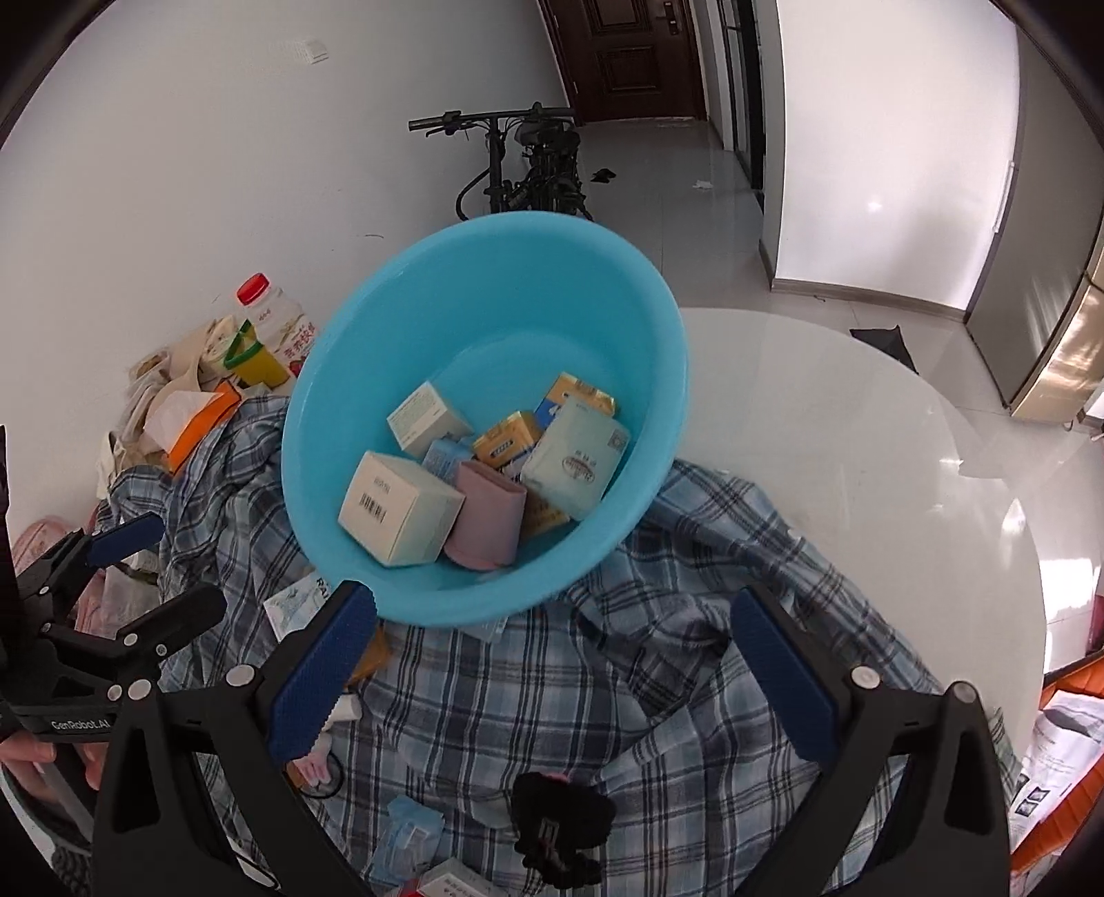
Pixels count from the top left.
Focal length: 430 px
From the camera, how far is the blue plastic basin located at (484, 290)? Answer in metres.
0.346 m.
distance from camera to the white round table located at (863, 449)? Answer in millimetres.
301 mm.
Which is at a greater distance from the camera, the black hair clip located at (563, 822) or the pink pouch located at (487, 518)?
The pink pouch.
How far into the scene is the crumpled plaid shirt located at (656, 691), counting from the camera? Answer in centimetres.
25.1 cm.
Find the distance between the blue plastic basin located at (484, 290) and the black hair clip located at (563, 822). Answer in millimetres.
403 mm.
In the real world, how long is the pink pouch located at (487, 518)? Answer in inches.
2.8 in.
